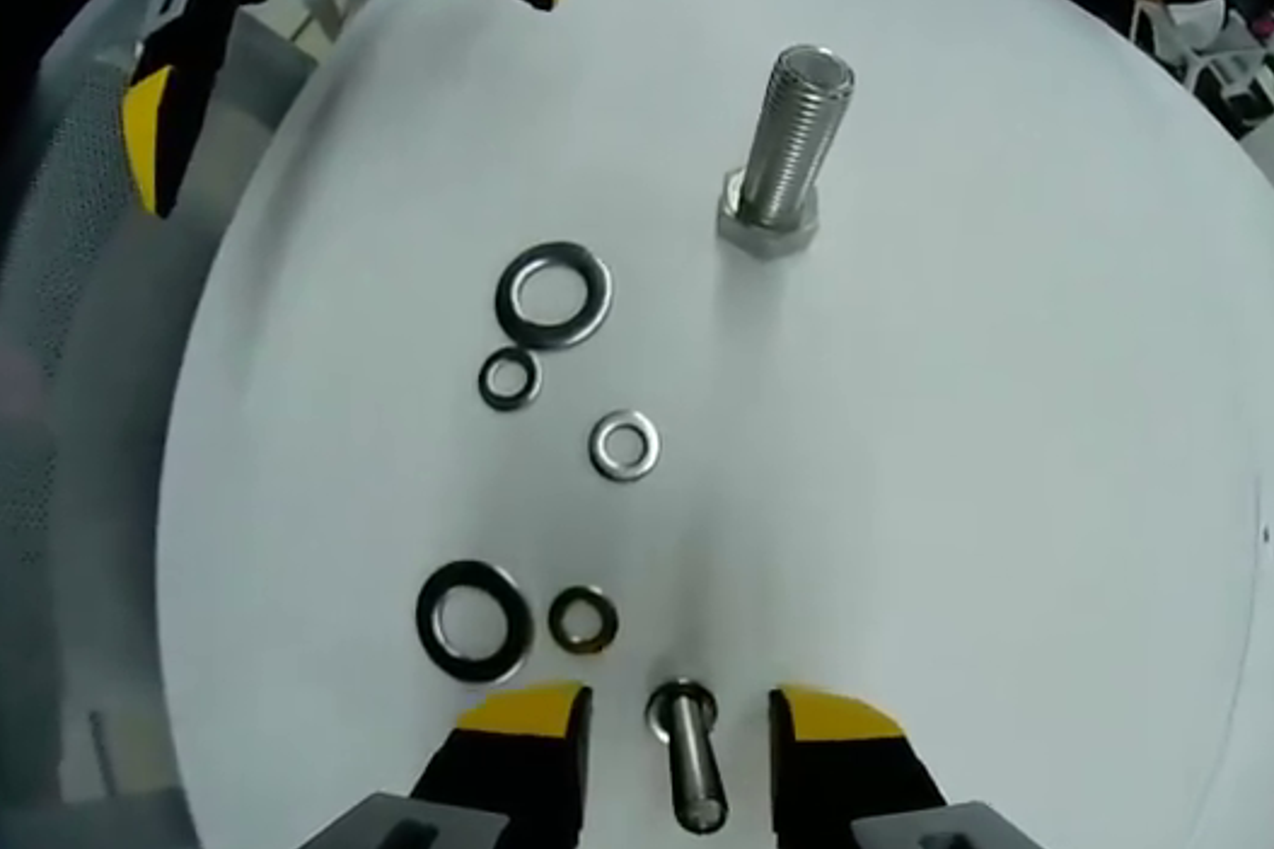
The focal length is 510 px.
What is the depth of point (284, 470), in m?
0.14
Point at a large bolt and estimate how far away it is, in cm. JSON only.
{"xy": [767, 214], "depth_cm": 13.3}
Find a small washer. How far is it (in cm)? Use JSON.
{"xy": [569, 596], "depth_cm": 13.5}
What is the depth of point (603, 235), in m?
0.15
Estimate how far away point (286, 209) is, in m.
0.15
